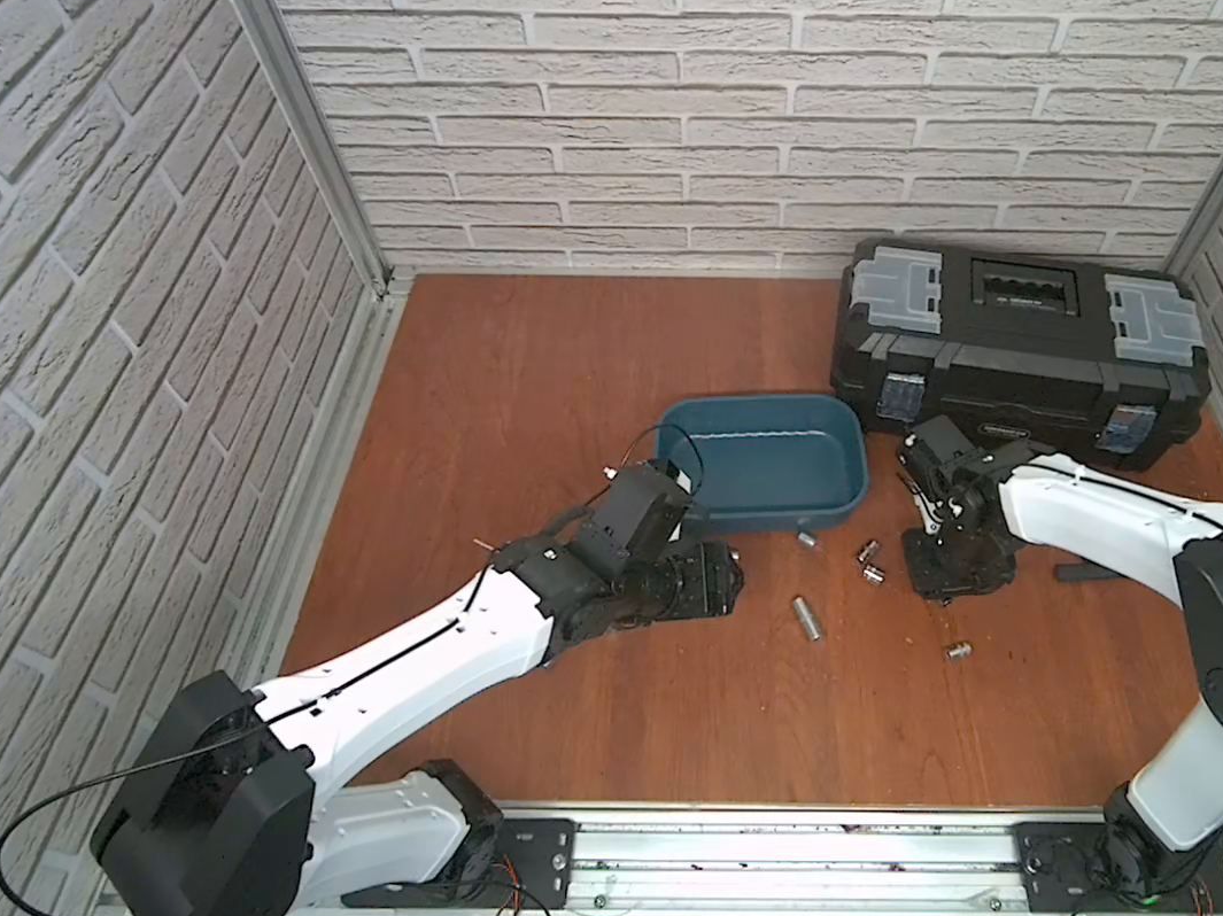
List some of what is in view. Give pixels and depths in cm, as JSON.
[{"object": "black grey toolbox", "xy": [1083, 361], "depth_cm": 91.6}]
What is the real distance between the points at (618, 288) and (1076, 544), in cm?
77.3
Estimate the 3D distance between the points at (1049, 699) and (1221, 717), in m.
0.377
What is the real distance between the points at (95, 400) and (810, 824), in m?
0.748
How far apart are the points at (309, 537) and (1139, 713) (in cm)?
93.8
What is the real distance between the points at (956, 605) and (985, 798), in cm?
19.0
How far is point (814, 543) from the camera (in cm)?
96.0
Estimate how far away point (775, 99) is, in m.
1.050
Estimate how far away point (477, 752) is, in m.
0.822
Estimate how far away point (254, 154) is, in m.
0.955
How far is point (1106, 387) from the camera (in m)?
0.902
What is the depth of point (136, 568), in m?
0.771
